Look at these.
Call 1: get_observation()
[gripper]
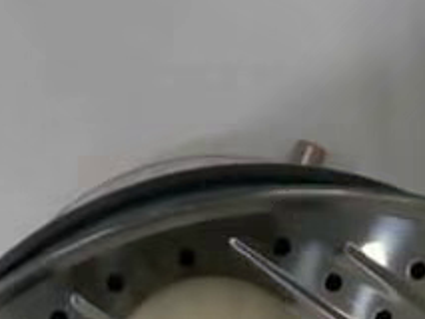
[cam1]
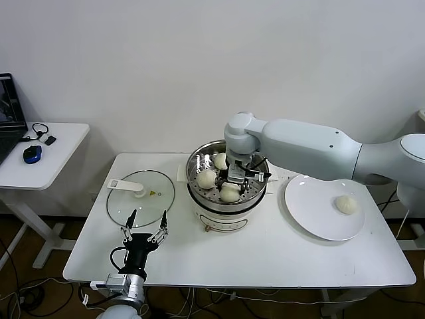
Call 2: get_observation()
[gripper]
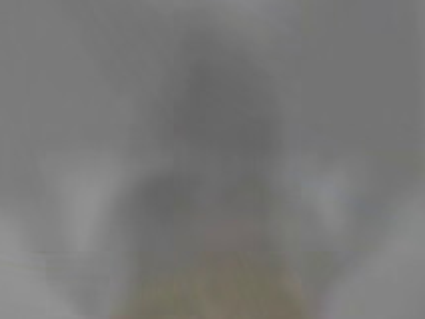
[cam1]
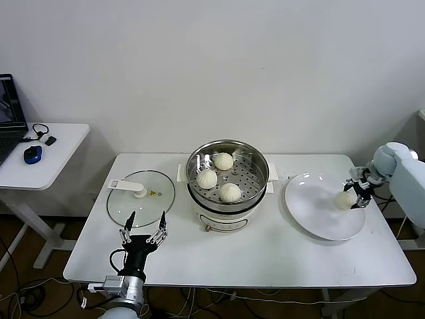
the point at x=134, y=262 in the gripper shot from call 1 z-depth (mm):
235
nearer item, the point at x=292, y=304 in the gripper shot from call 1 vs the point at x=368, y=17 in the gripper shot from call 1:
point at x=292, y=304 in the gripper shot from call 1
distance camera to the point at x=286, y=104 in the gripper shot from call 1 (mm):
387
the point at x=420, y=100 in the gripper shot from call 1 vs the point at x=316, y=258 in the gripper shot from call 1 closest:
point at x=316, y=258 in the gripper shot from call 1
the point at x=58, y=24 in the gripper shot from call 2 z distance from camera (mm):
243
